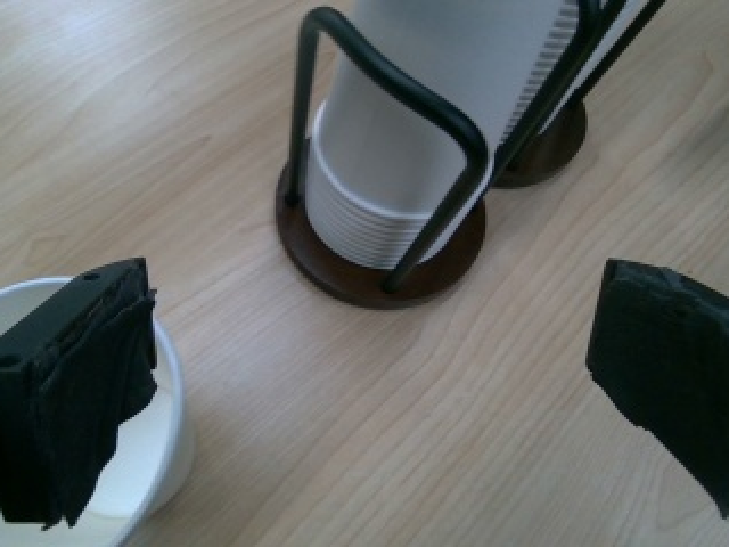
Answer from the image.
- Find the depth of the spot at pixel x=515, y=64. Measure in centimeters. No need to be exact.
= 15
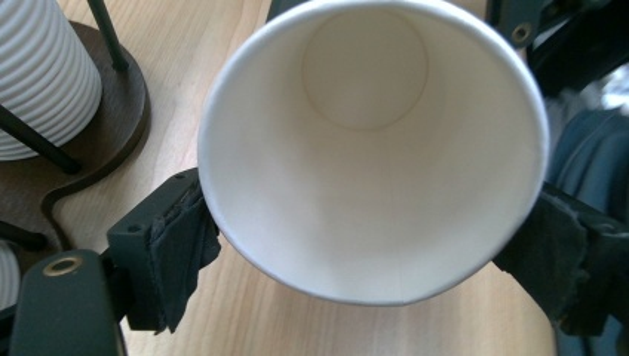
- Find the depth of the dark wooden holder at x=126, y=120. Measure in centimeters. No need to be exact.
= 17
